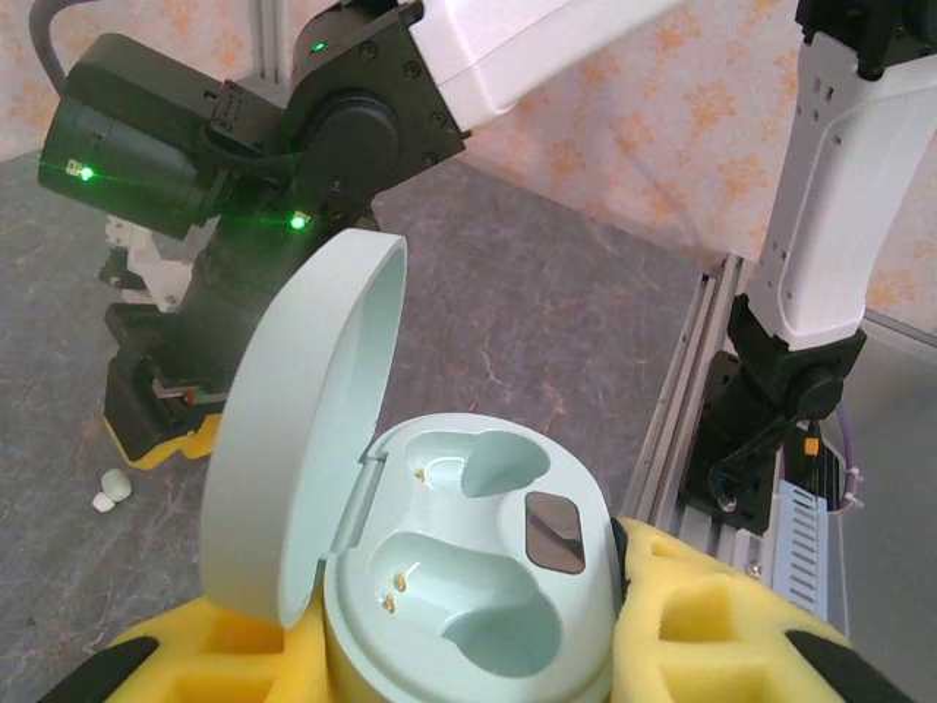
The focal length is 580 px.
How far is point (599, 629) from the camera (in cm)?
6.9
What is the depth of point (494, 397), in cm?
49.4
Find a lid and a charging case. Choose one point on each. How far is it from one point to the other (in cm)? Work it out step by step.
Lid: at (311, 381), depth ≈ 5.6 cm
Charging case: at (457, 541), depth ≈ 7.9 cm
Offset across the image ≈ 2.7 cm
Depth offset = 7.9 − 5.6 = 2.3 cm
Straight-line distance = √(offset across the image² + depth offset²) = √(2.7² + 2.3²) = 3.5 cm
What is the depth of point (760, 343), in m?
0.417
